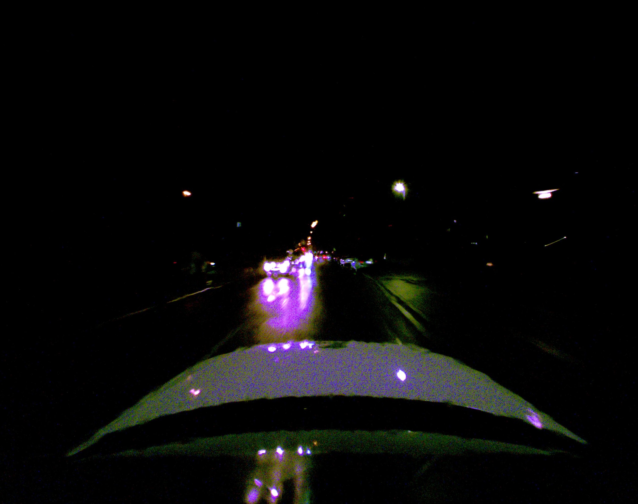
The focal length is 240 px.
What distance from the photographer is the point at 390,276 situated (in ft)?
56.7

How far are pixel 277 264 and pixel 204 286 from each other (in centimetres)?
646

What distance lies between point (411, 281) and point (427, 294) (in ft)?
14.9

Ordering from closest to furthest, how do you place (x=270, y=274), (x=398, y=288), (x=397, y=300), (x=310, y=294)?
(x=397, y=300) < (x=310, y=294) < (x=398, y=288) < (x=270, y=274)

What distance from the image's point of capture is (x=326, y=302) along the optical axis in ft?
24.7

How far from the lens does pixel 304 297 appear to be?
27.3 ft

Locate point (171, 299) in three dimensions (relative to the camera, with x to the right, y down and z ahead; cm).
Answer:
(-549, 176, 863)

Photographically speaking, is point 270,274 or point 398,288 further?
point 270,274

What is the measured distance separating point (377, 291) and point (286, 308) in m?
4.17

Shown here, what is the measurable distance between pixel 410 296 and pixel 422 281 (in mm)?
5587

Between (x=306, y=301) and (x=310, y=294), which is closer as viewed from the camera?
(x=306, y=301)

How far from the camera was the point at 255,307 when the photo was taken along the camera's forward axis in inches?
275

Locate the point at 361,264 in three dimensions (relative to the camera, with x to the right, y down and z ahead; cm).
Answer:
(339, 126, 2134)

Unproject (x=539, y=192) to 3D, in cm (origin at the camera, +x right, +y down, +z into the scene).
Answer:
(1250, -329, 1380)

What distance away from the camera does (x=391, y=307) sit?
6.74m

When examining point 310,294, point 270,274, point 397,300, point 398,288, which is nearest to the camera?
point 397,300

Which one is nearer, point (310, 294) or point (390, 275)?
point (310, 294)

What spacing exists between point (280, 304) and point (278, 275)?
33.1 ft

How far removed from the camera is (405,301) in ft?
23.4

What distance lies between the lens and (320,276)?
16.3 m

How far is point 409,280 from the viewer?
13.4m

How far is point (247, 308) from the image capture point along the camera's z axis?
689 cm

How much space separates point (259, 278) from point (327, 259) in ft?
165
